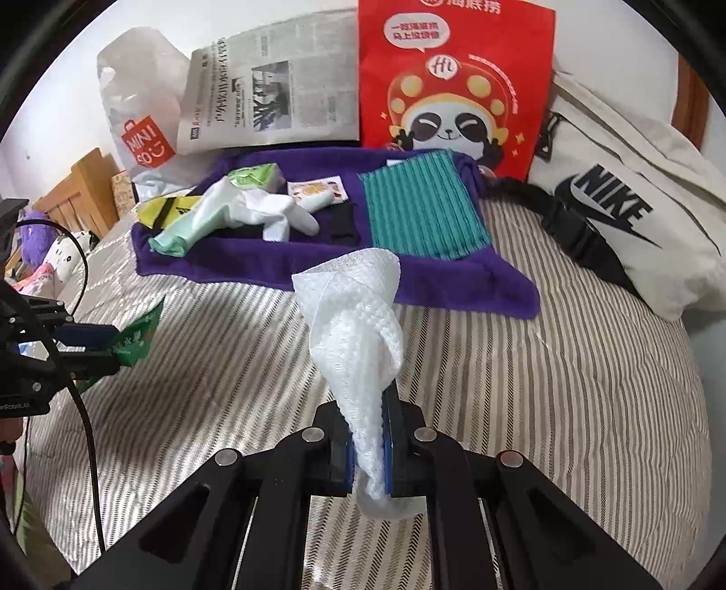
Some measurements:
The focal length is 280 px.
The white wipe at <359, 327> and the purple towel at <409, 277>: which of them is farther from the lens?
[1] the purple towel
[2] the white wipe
1
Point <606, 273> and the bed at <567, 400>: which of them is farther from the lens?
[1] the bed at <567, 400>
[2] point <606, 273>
2
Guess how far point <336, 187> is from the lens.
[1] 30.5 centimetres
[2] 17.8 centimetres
1
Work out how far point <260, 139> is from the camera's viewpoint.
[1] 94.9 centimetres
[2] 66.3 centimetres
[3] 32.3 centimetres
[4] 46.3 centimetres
3
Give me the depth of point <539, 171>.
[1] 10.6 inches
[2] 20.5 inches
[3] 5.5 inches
1
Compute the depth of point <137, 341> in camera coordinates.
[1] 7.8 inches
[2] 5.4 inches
2
